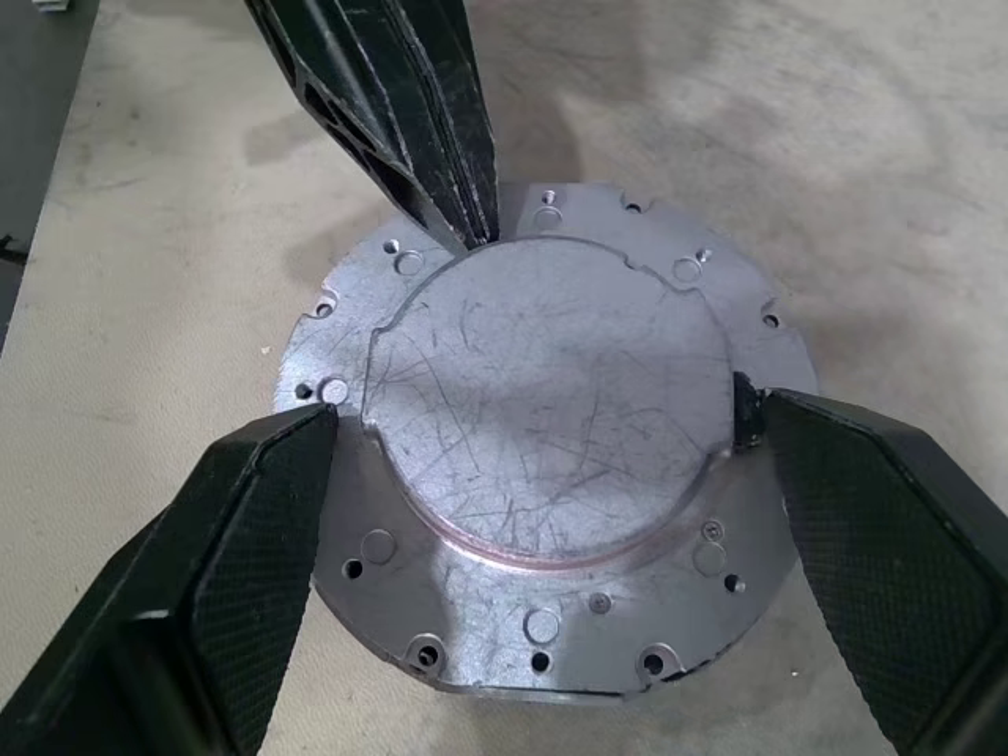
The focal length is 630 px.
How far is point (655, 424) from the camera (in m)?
0.096
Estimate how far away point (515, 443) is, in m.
0.095
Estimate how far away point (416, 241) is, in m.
0.111
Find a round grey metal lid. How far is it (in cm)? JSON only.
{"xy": [547, 523], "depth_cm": 9.0}
